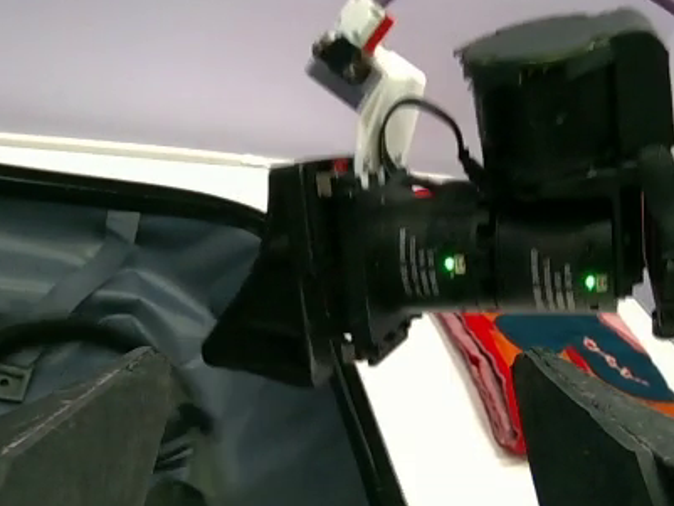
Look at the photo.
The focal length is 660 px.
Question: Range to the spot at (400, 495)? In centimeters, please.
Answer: It's roughly 38.1 cm from the lens.

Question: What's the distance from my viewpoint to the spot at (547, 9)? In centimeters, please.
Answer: About 83.0 cm.

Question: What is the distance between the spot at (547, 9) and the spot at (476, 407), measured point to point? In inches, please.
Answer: They're about 20.4 in apart.

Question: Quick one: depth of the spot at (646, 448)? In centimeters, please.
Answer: Roughly 8.3 cm from the viewpoint.

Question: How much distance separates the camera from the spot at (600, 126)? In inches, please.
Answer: It's roughly 9.2 in from the lens.

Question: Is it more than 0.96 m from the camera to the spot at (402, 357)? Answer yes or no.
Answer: no

